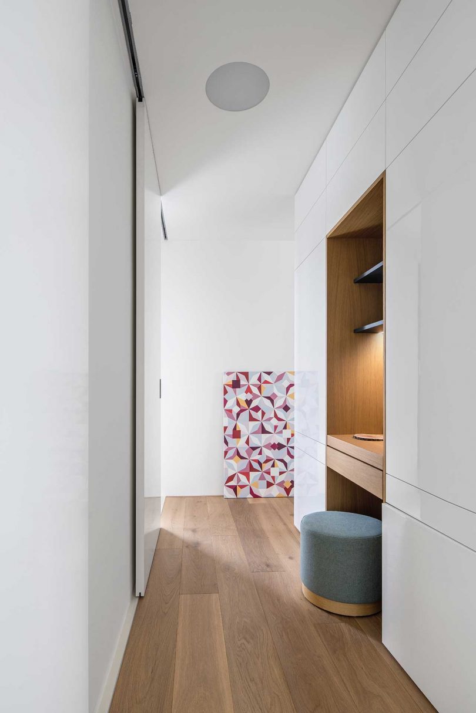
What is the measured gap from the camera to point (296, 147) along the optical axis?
3.13 meters

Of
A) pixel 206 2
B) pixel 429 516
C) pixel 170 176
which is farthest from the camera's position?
pixel 170 176

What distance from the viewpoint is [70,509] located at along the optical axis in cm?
103

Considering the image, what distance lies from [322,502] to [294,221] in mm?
2659

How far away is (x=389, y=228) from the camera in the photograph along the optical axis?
2002 millimetres

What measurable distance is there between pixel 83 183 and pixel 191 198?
2.99 m

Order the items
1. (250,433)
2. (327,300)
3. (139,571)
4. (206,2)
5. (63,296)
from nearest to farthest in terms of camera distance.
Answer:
(63,296) → (206,2) → (139,571) → (327,300) → (250,433)

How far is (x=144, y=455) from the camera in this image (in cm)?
248

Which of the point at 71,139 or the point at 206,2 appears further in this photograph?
the point at 206,2

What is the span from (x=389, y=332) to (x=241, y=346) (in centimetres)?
314

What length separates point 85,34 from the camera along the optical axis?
125 centimetres

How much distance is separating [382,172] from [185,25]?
1.04 meters

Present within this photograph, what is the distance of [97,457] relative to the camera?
1.51 meters

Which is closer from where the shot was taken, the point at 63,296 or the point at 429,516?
the point at 63,296

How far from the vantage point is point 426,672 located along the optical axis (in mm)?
1627

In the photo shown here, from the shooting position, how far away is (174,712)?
1.57 meters

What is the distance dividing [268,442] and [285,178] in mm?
2532

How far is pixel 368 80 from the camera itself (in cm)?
225

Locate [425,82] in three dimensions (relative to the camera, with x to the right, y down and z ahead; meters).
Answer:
(0.64, -0.94, 1.67)

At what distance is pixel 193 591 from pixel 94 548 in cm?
131

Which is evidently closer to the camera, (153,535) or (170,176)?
(153,535)

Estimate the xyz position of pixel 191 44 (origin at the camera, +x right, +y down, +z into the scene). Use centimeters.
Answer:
(-21, -140, 220)

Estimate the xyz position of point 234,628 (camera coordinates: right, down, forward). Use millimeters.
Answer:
(-14, 1195, 2150)
